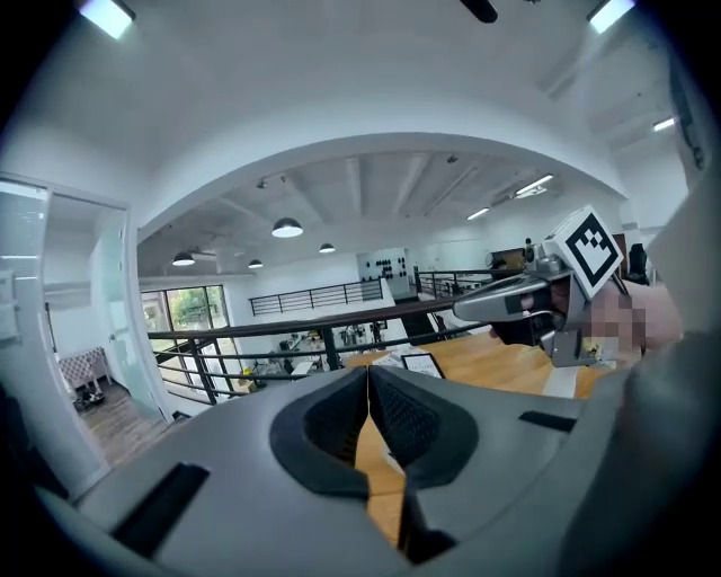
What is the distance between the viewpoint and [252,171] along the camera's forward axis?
1047 millimetres

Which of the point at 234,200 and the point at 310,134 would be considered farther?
the point at 234,200

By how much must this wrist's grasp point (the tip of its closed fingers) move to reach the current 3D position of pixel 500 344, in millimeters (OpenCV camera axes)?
(758, 269, 645)

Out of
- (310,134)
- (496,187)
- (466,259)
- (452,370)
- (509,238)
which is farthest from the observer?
(466,259)

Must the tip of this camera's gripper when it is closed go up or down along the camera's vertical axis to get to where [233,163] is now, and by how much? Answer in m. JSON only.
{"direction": "up", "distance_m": 0.998}

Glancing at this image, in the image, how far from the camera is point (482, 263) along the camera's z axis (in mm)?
7059

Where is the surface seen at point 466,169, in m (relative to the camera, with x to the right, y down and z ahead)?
(2.773, -3.070, 3.533)

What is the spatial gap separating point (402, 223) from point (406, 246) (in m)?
0.966

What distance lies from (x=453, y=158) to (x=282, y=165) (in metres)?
2.904

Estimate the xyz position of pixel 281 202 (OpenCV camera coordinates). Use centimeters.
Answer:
(-218.5, -227.7, 409.3)

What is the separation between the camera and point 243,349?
6.035m

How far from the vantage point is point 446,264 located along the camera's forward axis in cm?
710.8

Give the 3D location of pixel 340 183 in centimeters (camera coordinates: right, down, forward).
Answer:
(-53.5, -265.2, 396.8)

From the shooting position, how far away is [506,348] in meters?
0.701

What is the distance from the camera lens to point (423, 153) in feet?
9.821

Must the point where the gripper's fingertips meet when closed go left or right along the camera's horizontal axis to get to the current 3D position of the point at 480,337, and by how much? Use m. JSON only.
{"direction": "right", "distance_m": 0.716}

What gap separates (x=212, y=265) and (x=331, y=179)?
161.16 inches

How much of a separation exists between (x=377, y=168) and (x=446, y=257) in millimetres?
5100

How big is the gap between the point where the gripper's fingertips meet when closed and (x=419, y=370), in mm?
688

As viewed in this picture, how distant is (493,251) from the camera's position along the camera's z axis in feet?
21.270

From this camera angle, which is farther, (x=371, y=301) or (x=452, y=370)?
(x=371, y=301)

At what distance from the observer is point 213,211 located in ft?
10.653

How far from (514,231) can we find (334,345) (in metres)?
7.816

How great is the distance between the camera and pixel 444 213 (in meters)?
6.745

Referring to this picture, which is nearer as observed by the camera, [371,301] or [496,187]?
[496,187]

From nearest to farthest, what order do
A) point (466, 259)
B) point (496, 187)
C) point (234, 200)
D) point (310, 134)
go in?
point (310, 134) < point (234, 200) < point (496, 187) < point (466, 259)

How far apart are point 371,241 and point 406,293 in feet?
9.597
